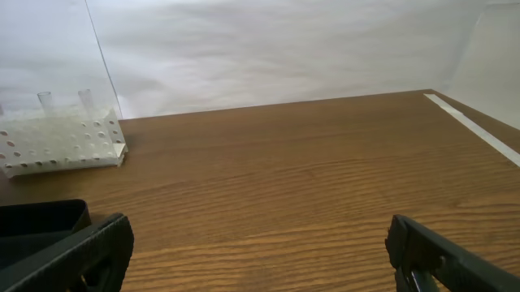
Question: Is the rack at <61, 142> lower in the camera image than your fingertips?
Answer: No.

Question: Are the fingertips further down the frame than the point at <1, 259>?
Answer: No.

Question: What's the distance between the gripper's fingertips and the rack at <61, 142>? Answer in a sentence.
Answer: Right now, the rack at <61, 142> is 44.8 cm from the gripper tips.

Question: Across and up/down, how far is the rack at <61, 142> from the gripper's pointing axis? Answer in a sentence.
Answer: The in-plane displacement from the gripper axis to the rack at <61, 142> amounts to 31.8 cm left and 11.6 cm down.

